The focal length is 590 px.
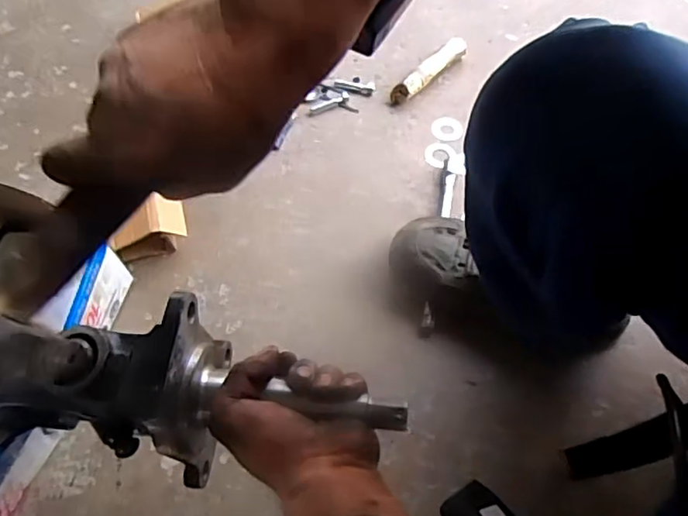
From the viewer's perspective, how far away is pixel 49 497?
0.578m

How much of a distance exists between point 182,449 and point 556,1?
0.981 meters

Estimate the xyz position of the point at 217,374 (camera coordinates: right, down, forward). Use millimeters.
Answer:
(-86, 79, 404)

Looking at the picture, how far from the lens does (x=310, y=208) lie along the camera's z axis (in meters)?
0.753

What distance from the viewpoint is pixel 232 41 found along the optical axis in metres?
0.260

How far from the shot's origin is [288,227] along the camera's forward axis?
0.736 m

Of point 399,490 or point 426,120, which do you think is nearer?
point 399,490

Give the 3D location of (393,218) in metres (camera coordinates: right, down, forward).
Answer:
(0.063, -0.050, 0.756)

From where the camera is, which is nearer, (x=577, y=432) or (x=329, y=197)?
(x=577, y=432)

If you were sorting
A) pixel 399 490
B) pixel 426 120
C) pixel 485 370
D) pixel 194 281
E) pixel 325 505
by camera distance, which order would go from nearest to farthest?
pixel 325 505
pixel 399 490
pixel 485 370
pixel 194 281
pixel 426 120

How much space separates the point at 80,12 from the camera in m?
0.958

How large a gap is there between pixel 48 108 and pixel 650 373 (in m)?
0.850

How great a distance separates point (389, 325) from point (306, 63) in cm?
44.3

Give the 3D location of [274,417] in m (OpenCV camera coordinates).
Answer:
(-0.042, 0.096, 0.356)

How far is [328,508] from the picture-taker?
0.310 metres

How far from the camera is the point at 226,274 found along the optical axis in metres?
0.707

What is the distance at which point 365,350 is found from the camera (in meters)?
0.662

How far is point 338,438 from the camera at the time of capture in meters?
0.354

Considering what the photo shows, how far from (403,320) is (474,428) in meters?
0.138

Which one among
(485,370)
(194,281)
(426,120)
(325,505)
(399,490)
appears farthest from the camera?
(426,120)

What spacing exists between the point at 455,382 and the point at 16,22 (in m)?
0.861

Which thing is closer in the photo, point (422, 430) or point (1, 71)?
point (422, 430)

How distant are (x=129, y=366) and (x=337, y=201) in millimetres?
451
